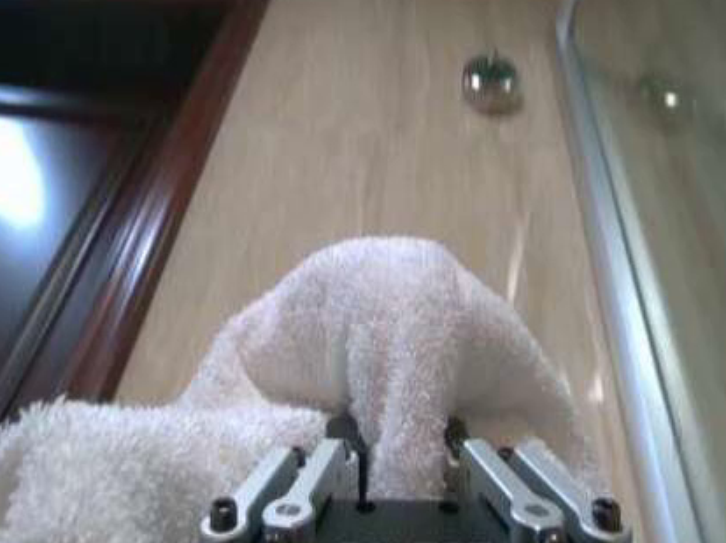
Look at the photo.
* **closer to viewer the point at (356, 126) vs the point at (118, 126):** point at (356, 126)
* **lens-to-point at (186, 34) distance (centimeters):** 105
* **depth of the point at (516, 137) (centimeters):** 82
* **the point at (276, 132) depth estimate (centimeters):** 83
